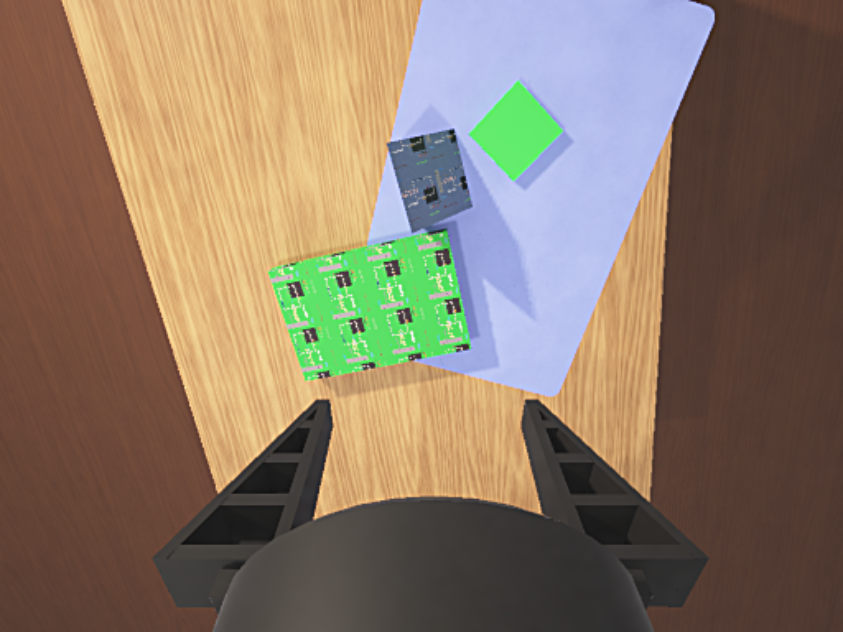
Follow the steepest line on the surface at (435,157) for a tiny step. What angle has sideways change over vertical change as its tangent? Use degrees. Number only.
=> 38
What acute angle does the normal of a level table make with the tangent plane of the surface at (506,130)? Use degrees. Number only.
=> 90
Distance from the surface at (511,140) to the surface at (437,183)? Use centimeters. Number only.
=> 10
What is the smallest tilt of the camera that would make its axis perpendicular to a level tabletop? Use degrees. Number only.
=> 19
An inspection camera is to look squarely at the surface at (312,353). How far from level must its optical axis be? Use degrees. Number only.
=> 90
